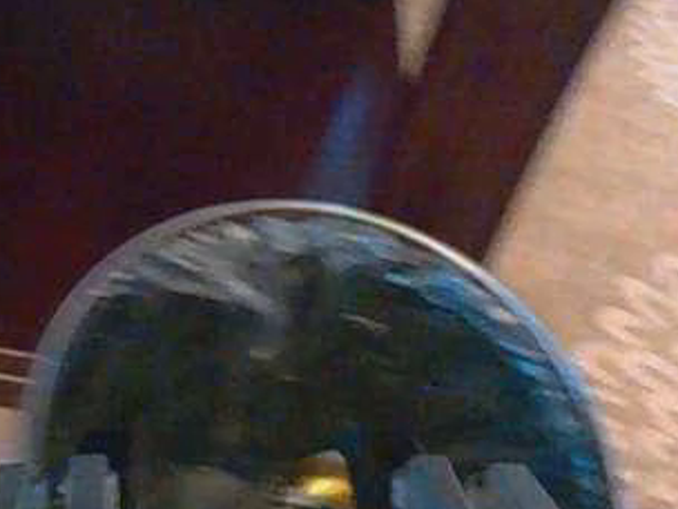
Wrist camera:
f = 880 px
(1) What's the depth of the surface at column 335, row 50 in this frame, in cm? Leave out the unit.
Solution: 79.2
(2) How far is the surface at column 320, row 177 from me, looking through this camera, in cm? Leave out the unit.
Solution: 69.7
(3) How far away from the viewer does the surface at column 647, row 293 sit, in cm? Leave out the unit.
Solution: 85.6
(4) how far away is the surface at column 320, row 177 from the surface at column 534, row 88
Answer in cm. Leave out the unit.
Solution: 28.2
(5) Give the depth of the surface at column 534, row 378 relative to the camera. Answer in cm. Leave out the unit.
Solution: 39.8
